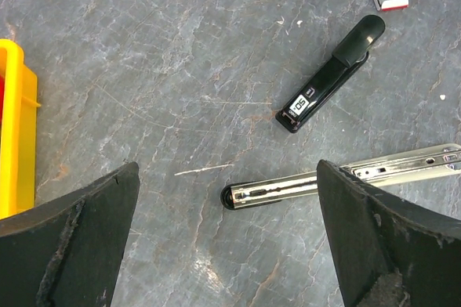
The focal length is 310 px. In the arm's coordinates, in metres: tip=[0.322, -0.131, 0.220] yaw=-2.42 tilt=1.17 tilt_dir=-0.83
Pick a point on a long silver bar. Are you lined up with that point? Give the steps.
Long silver bar: at (450, 159)
Going straight down, the gripper lands at: (235, 199)
Error right in the picture ≈ 0.234 m
Error up in the picture ≈ 0.040 m
Picture right, in the arm's axes = (cos(yaw), sin(yaw)) = (cos(-2.42), sin(-2.42)) = (-0.751, -0.661)
Picture up, in the arm's axes = (-sin(yaw), cos(yaw)) = (0.661, -0.751)
Move = error right × picture right + error up × picture up = 0.234 × (-0.751, -0.661) + 0.040 × (0.661, -0.751) = (-0.149, -0.185) m
New position = tip + move = (0.322, -0.131) + (-0.149, -0.185) = (0.173, -0.316) m
Distance to move = √((-0.149)² + (-0.185)²) = 0.238 m
Lined up (within 0.02 m)? 0.238 ≥ 0.02, so no
